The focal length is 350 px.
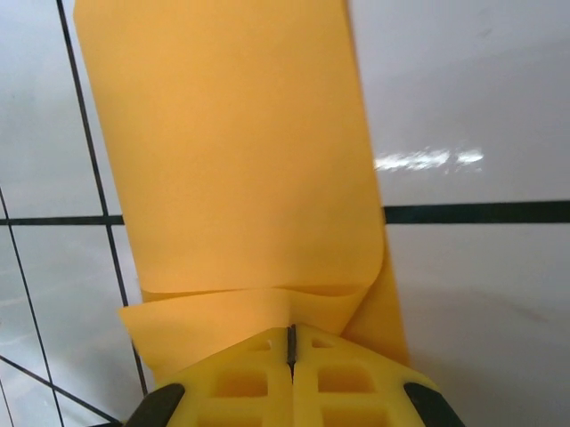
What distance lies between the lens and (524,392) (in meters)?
0.067

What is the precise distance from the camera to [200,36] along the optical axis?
91 millimetres

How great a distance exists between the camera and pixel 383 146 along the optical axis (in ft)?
0.236

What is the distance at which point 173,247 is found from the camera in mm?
116

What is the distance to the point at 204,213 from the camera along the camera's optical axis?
0.104 meters

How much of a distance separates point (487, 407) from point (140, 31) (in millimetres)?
130

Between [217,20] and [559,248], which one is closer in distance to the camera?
[559,248]

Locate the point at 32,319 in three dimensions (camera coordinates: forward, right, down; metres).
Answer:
(0.202, -0.146, 0.059)

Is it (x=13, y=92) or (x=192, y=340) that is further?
(x=13, y=92)

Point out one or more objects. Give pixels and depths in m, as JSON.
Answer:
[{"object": "sheet", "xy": [232, 151], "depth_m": 0.094}]

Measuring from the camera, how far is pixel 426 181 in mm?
69

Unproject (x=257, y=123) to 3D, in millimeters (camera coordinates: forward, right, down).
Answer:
(87, -7, -23)

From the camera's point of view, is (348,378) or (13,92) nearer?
(348,378)

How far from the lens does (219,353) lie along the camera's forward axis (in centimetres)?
7.5

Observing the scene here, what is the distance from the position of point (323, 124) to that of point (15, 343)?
10.22 inches

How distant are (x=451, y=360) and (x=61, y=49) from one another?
0.158 m

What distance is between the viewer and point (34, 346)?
0.691 ft

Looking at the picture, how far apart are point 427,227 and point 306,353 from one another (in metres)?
0.036
